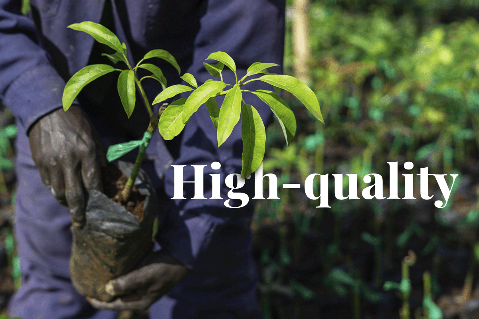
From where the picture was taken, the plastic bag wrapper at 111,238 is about 97.6 centimeters away.
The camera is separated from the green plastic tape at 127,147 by 91.8 centimeters.
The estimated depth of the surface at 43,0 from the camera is 103.5 centimeters.
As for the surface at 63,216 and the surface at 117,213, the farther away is the surface at 63,216.
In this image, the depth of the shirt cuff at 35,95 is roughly 100.8 centimeters.
